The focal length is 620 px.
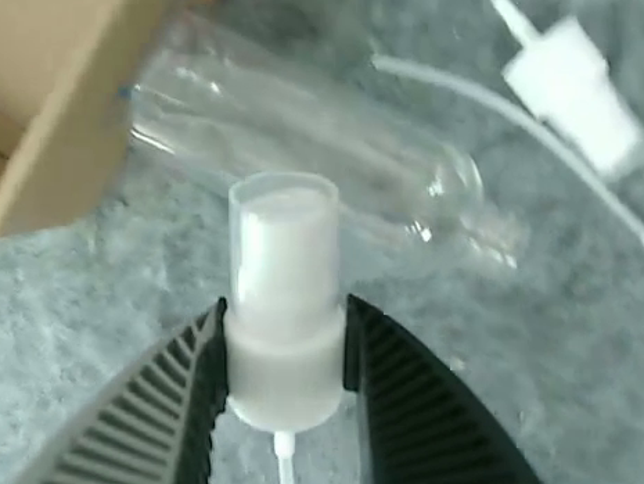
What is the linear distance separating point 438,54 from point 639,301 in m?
0.09

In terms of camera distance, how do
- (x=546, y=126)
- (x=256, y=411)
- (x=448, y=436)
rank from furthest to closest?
(x=546, y=126) → (x=256, y=411) → (x=448, y=436)

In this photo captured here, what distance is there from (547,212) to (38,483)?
149mm

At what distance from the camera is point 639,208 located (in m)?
0.18

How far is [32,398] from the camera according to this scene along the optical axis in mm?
220

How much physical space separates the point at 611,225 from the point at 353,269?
7.5 cm

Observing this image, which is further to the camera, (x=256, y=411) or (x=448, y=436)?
(x=256, y=411)

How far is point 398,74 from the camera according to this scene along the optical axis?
181 mm

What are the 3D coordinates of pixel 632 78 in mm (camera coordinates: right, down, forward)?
(84, -44, 171)

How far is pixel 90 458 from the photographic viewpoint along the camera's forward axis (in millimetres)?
88

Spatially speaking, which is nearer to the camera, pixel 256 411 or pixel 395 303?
pixel 256 411

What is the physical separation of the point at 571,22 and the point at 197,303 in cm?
13.5

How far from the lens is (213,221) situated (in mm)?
197

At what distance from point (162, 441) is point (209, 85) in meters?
0.12

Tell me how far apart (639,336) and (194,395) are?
5.53 inches

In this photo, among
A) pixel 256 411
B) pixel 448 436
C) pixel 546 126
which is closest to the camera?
pixel 448 436

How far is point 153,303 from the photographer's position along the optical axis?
205mm

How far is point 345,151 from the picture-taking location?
187 millimetres

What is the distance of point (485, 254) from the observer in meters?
0.19

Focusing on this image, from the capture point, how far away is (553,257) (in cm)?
18.4

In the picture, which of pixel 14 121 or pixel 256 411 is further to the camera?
pixel 14 121

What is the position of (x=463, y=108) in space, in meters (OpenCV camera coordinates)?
(0.040, -0.038, 0.180)

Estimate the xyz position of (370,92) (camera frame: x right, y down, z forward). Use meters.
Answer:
(0.014, -0.044, 0.183)
